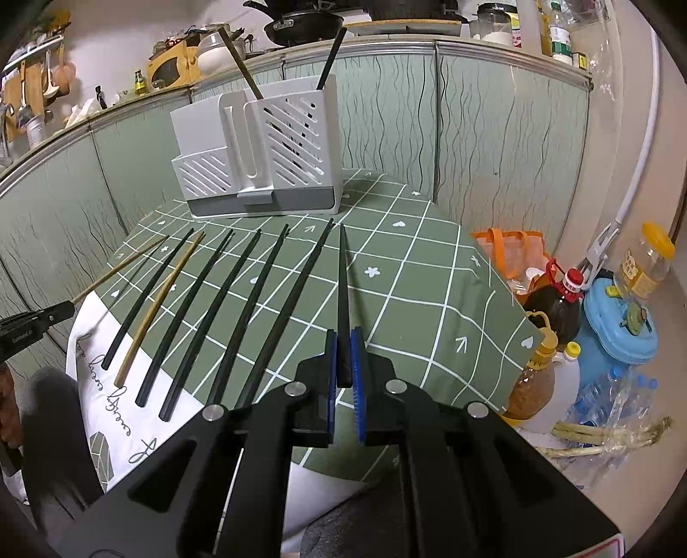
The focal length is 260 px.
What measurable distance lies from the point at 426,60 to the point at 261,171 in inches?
20.98

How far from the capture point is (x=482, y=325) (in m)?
0.203

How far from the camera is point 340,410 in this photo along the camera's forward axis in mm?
148

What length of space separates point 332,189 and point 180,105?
90.1 centimetres

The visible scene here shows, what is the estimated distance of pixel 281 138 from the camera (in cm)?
27.5

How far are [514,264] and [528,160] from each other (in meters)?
0.282

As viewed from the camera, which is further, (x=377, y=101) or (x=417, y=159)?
(x=417, y=159)

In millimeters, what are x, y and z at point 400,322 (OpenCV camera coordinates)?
(46, 37, 197)

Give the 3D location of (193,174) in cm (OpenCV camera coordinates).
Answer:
(-20.9, -14.2, 31.4)

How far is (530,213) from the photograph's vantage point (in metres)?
0.600

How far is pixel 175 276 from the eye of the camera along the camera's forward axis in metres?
0.262

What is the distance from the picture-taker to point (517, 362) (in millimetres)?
215

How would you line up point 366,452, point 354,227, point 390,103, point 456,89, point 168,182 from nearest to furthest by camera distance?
point 366,452 < point 354,227 < point 456,89 < point 390,103 < point 168,182

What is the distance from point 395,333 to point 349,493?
0.122 metres

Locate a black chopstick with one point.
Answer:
(342, 283)

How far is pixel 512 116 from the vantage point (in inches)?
18.35

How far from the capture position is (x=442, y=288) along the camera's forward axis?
0.214m

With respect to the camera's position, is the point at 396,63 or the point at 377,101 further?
the point at 377,101
